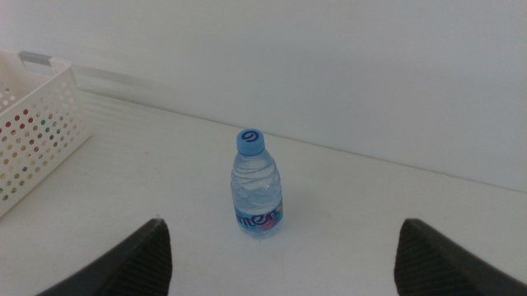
How far must the arm move sideways so the gripper is aligned with the round blue cap in cm?
left: 2.3cm
How far forward must the end effector still travel before its fingertips draw level with the round blue cap in cm?
28.9cm
Distance from the jaw tips to the bottle along the approach axis in cm?
29.5cm
gripper to the bottle: go left or go right?
left
